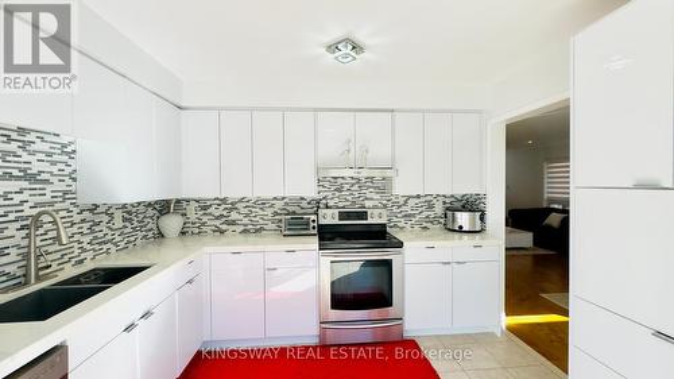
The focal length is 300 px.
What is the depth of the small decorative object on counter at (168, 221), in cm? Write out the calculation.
Opposite edges: (172, 198), (172, 238)
Physical size ≈ 38.0 cm
Apparent size = 238 − 198 = 40 px
Distance = focal length × physical size ÷ apparent size = 300 × 38.0 ÷ 40 = 285.0 cm
